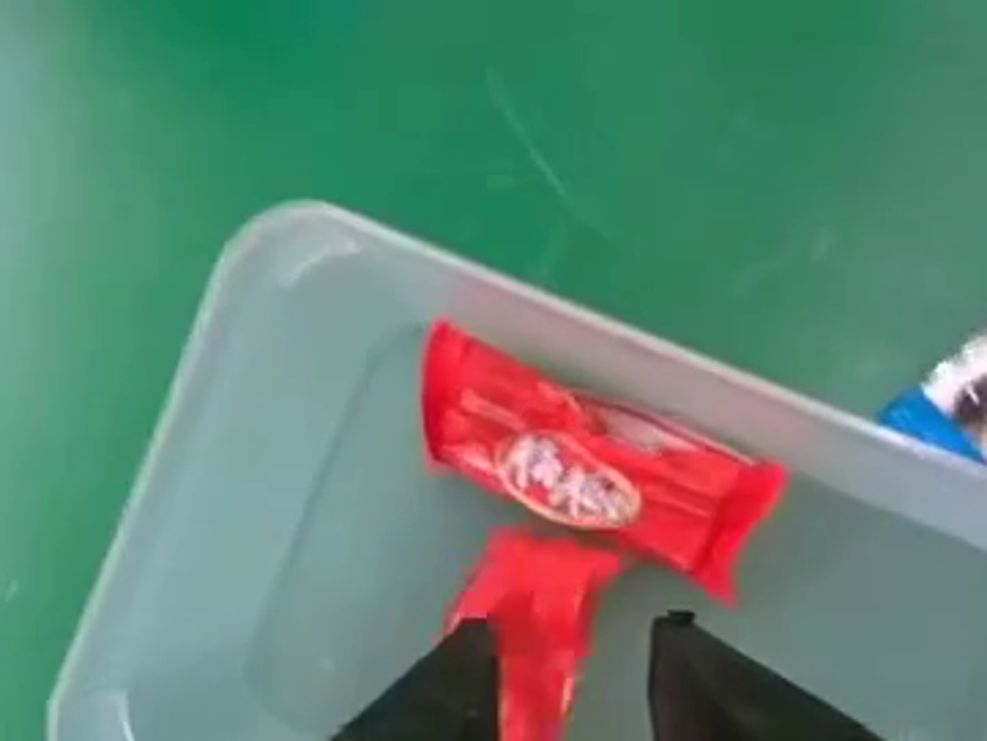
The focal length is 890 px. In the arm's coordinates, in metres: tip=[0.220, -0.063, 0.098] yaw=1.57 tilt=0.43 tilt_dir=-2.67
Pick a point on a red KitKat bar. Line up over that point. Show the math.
Red KitKat bar: pixel (586, 471)
Where the gripper would land: (628, 592)
Gap right in the picture ≈ -0.007 m
Gap up in the picture ≈ 0.028 m
Picture right, in the arm's axes = (cos(yaw), sin(yaw)) = (cos(1.57), sin(1.57)) = (0.001, 1.000)
Picture up, in the arm's axes = (-sin(yaw), cos(yaw)) = (-1.000, 0.001)
Move = gap right × picture right + gap up × picture up = -0.007 × (0.001, 1.000) + 0.028 × (-1.000, 0.001) = (-0.028, -0.007) m
Goal = tip + move = (0.220, -0.063) + (-0.028, -0.007) = (0.192, -0.070) m
Distance to move = √((-0.028)² + (-0.007)²) = 0.029 m
Already lined up (within 0.02 m)? 0.029 ≥ 0.02, so no
